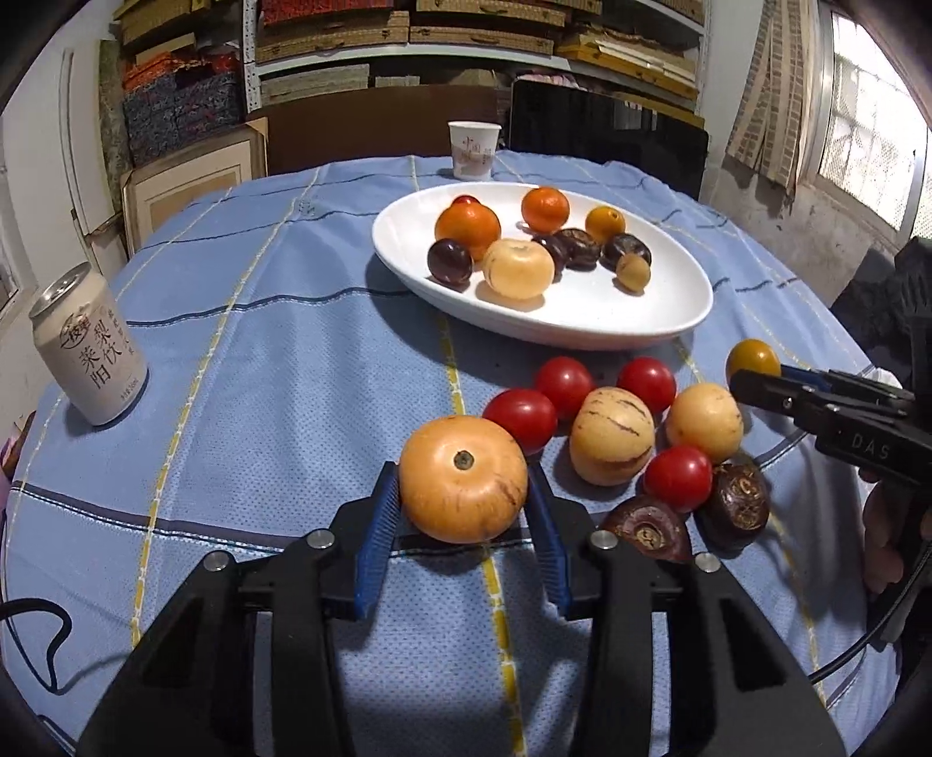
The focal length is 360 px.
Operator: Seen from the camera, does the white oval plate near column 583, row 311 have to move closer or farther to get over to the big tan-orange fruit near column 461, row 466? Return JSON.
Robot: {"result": "closer"}
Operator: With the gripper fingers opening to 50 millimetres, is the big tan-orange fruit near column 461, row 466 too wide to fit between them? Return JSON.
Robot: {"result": false}
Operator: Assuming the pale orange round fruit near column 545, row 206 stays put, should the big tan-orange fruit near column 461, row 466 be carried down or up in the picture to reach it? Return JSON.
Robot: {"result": "up"}
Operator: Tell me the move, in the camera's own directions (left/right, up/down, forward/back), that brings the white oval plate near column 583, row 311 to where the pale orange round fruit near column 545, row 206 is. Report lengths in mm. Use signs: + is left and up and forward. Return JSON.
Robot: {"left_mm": 5, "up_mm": 110, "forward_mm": 64}
